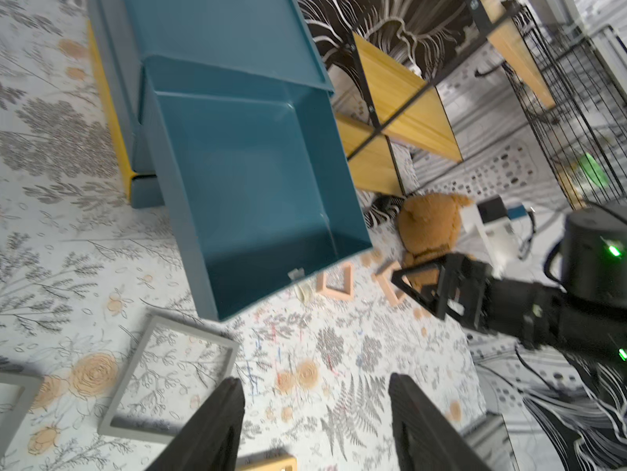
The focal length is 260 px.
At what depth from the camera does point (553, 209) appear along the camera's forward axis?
0.64m

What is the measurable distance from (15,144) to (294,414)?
18.18 inches

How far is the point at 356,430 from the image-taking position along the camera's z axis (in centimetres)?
42.5

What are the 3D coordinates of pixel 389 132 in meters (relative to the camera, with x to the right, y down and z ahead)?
(0.131, -0.166, 0.457)

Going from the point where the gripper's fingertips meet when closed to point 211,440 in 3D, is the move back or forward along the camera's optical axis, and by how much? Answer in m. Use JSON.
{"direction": "back", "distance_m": 0.028}

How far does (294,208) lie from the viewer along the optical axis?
30.5cm

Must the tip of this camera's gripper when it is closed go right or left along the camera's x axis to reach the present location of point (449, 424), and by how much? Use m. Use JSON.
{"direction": "right", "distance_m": 0.036}

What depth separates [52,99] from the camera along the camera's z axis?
0.33 m

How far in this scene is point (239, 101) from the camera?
28.2 cm

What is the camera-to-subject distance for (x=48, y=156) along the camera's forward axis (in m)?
0.31

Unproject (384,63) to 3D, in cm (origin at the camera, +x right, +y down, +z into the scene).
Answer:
(14.3, -32.5, 53.5)

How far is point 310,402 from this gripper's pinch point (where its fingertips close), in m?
0.35

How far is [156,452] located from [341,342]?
0.29 meters

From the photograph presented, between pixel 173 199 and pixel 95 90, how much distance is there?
296 mm

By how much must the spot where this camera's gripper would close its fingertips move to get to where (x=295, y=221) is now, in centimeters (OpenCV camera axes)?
(-2.0, -6.5, 20.7)

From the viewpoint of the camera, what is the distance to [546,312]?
0.25 meters

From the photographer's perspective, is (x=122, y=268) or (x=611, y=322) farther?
(x=122, y=268)

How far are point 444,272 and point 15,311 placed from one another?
17.05 inches

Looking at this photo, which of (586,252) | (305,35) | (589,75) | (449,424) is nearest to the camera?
(449,424)

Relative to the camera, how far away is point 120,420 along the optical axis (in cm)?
27.1

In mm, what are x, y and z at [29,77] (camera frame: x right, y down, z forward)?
(-348, -181, 320)

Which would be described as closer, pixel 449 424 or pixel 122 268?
pixel 449 424

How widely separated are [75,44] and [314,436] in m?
0.62

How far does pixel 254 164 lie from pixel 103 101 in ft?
0.80

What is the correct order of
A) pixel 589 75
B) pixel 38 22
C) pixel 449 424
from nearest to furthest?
pixel 449 424, pixel 38 22, pixel 589 75

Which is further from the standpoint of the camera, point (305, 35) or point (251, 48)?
point (305, 35)

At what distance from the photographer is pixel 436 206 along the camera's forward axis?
23.82 inches
